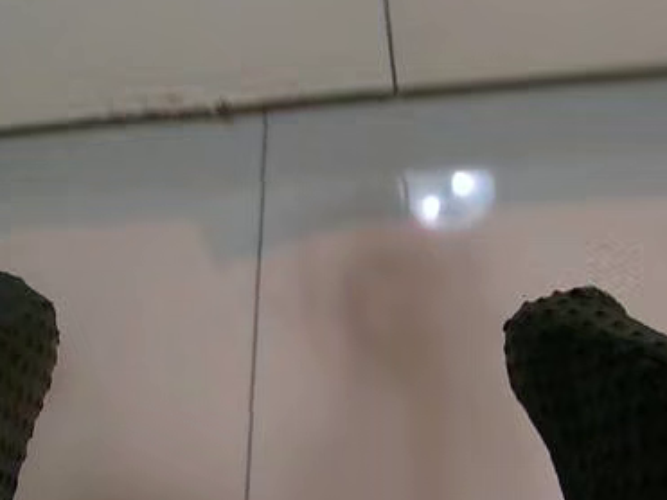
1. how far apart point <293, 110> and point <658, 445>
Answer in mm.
719 mm
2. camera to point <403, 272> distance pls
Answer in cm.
71.1 cm
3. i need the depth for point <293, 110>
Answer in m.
0.771 m
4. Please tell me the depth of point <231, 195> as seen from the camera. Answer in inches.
30.2 in
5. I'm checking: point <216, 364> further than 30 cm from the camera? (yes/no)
yes
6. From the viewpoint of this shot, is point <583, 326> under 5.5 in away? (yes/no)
yes
